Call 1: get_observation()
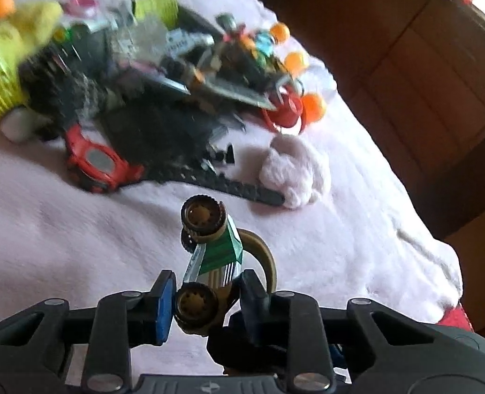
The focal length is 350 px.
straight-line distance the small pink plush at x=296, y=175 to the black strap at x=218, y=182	3.0 in
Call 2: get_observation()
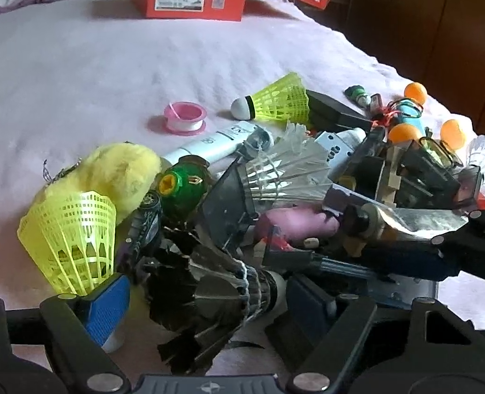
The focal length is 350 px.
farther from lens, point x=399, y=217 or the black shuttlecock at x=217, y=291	point x=399, y=217
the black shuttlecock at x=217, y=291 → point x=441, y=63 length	59.7 in
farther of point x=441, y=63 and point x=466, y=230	point x=441, y=63
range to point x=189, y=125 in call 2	13.6 in
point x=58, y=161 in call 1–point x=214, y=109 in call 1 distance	6.7 in
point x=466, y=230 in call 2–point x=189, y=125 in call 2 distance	10.6 in
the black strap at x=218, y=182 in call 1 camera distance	11.4 in
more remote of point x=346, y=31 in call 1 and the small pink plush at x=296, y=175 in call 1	point x=346, y=31 in call 1
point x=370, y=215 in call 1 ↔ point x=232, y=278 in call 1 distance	11.7 in
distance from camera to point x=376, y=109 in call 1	51.5 in
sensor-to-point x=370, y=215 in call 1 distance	15.7 in
